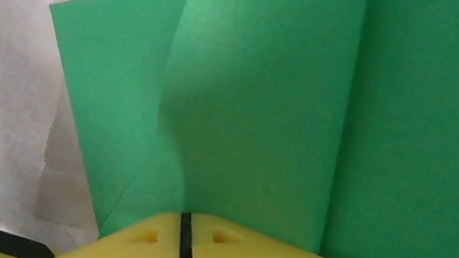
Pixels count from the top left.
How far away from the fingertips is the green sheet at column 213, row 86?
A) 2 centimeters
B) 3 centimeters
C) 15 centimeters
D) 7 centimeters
B)
